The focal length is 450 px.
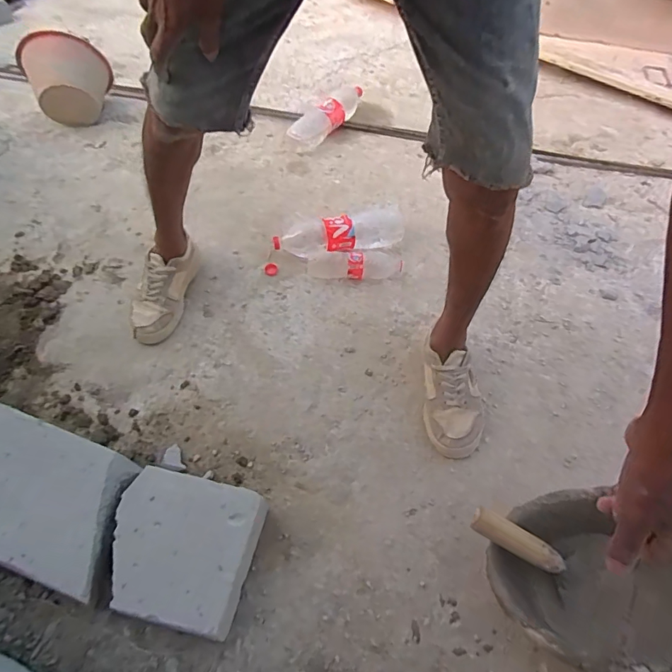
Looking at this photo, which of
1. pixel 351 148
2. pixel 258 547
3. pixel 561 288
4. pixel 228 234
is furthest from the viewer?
pixel 351 148

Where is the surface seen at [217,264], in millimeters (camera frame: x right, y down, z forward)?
(-298, -180, 1142)

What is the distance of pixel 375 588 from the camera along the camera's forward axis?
70.9 cm

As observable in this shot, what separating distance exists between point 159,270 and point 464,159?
0.677 metres

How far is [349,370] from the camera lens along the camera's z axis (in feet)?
3.127

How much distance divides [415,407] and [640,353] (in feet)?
1.674

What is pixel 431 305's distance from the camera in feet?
3.444

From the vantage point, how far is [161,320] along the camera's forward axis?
97.2 cm

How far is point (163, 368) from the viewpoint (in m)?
0.957

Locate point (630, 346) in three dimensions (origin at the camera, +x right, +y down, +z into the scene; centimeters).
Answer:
(64.2, 2.4, 98.4)

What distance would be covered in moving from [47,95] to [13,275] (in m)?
0.691

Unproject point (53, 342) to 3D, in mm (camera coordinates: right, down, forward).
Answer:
(-608, 15, 978)

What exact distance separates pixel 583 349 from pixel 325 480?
62.1cm

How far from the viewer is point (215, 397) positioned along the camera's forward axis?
0.919 metres

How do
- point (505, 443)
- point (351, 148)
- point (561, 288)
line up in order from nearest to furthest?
1. point (505, 443)
2. point (561, 288)
3. point (351, 148)

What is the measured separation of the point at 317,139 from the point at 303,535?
1.171 metres

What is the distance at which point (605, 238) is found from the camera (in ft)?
3.913

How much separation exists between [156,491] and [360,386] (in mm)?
421

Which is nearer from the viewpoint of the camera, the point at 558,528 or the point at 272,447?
the point at 558,528

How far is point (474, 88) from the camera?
490 millimetres

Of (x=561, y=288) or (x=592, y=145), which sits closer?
(x=561, y=288)

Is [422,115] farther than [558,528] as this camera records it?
Yes

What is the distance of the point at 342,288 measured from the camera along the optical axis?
1090 millimetres
